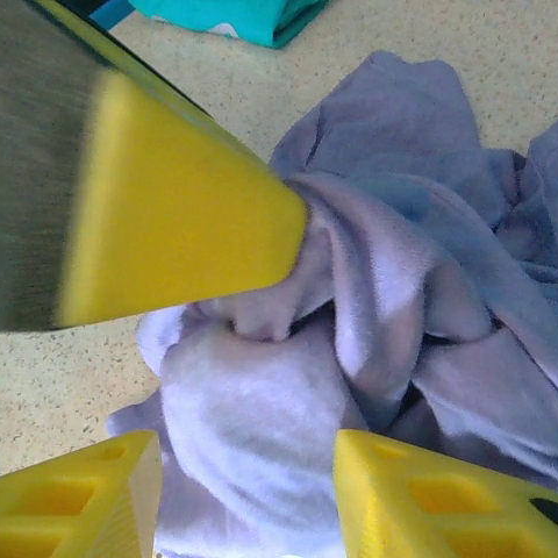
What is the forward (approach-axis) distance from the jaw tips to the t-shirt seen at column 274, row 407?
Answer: 9 millimeters
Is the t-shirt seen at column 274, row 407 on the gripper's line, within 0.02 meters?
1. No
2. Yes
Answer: 2. Yes
